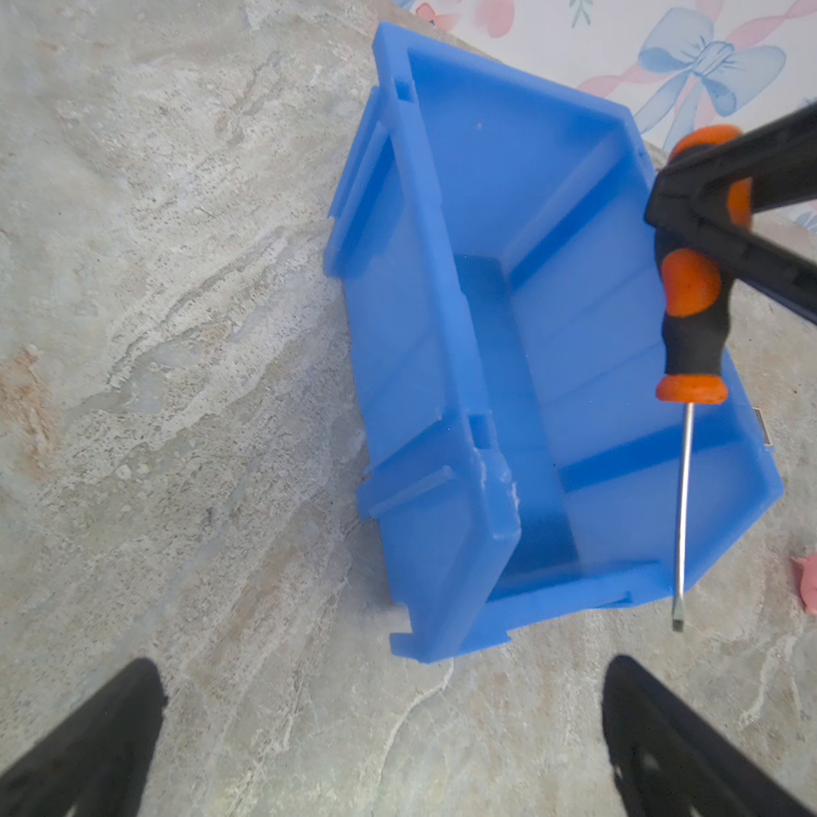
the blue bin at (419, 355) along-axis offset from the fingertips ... 11 centimeters
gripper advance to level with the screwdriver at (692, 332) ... 9 centimeters
